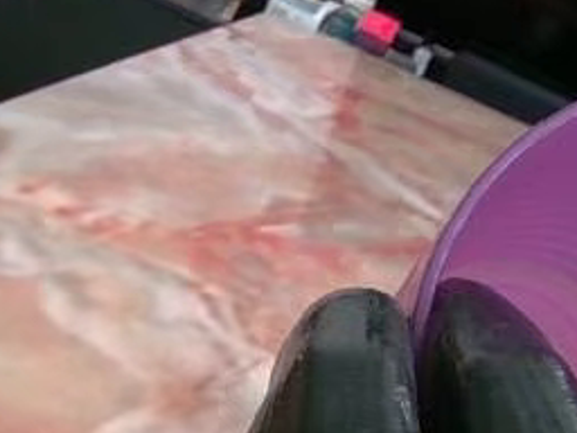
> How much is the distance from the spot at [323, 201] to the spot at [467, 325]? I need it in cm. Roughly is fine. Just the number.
47
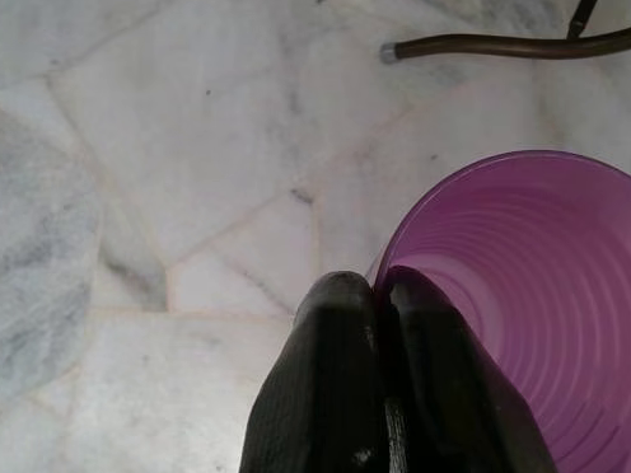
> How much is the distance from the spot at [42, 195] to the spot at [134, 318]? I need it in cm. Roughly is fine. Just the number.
21
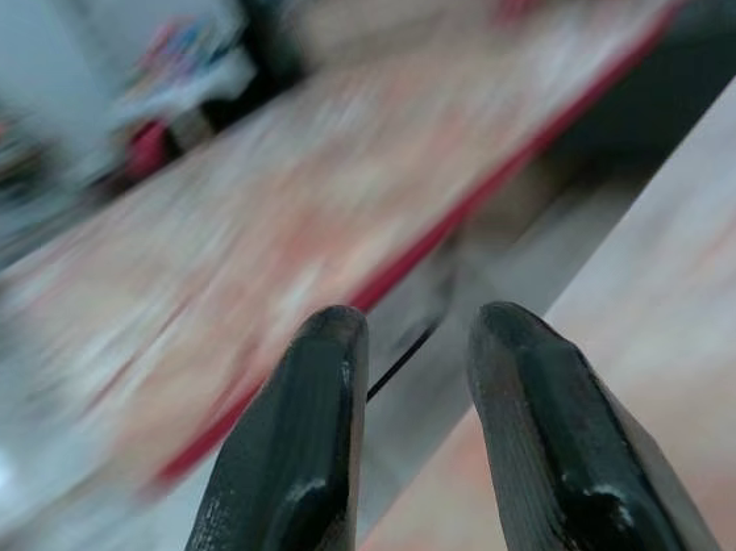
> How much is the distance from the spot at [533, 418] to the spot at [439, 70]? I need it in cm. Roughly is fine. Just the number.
97
